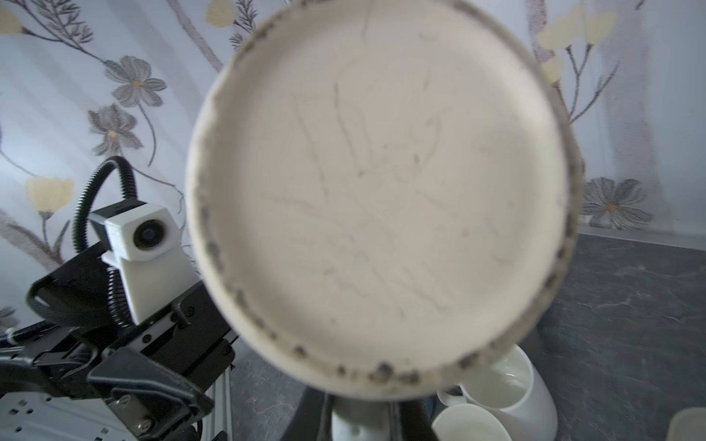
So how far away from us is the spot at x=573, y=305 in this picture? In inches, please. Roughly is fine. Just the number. 15
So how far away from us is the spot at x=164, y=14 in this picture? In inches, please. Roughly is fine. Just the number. 24
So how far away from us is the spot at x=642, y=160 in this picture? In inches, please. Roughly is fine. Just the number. 15
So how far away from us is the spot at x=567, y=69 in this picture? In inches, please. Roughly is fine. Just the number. 15
